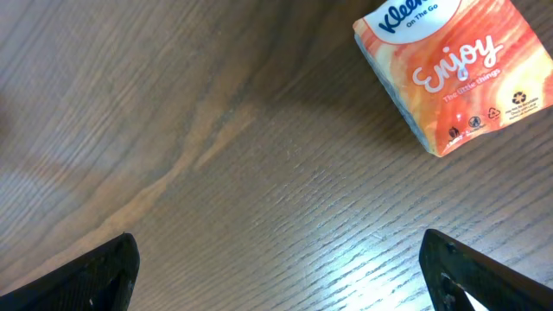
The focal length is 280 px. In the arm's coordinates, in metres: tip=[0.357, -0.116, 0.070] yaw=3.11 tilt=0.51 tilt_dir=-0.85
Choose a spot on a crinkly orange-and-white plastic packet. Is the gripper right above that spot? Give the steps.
Crinkly orange-and-white plastic packet: pixel (455, 53)
Where the gripper would land: (322, 203)
Offset right in the image ≈ 0.060 m
Offset up in the image ≈ 0.074 m
Image right, in the arm's axes = (cos(yaw), sin(yaw)) = (cos(3.11), sin(3.11)) = (-1.000, 0.032)
Image up, in the arm's axes = (-sin(yaw), cos(yaw)) = (-0.032, -1.000)
Move = offset right × image right + offset up × image up = 0.060 × (-1.000, 0.032) + 0.074 × (-0.032, -1.000) = (-0.062, -0.072) m
New position = tip + move = (0.357, -0.116) + (-0.062, -0.072) = (0.295, -0.188) m
Length of the move = √((-0.062)² + (-0.072)²) = 0.095 m
Lined up (within 0.02 m)? 0.095 ≥ 0.02, so no
